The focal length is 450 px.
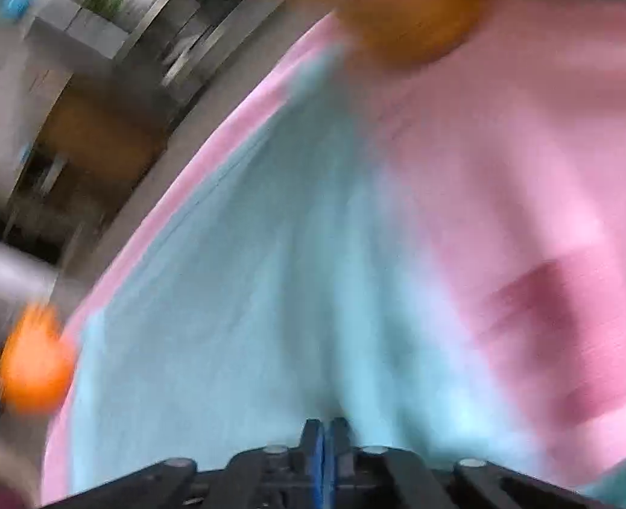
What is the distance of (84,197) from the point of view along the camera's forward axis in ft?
7.31

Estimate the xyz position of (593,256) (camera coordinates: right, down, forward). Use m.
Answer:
(0.077, -0.002, 0.108)

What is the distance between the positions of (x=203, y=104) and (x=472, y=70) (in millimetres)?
2005

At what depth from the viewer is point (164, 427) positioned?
0.752 feet

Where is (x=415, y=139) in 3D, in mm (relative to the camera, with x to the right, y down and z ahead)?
(43, -50, 186)

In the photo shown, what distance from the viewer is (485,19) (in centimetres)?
18.8

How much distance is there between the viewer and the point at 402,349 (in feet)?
0.46

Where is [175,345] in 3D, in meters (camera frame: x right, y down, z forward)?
(-0.084, 0.053, 0.258)

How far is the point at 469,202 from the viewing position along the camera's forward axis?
5.90 inches

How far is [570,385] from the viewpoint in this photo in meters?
0.10

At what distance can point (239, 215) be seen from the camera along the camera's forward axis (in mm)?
265

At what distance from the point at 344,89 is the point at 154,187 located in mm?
1878

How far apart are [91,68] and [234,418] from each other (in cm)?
219.2

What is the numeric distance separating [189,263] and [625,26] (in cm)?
27.6

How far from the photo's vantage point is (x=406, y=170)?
0.18 m

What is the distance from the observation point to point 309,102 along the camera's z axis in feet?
0.87

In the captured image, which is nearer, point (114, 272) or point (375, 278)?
point (375, 278)

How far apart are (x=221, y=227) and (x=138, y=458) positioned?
152 millimetres

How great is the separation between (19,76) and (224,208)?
244.0 centimetres

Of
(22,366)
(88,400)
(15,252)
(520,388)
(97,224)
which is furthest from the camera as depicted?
(15,252)

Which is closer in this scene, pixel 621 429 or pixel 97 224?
pixel 621 429

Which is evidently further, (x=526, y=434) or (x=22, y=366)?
(x=22, y=366)

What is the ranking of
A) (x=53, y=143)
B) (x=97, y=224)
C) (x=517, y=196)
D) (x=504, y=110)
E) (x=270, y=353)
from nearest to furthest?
(x=517, y=196), (x=504, y=110), (x=270, y=353), (x=53, y=143), (x=97, y=224)
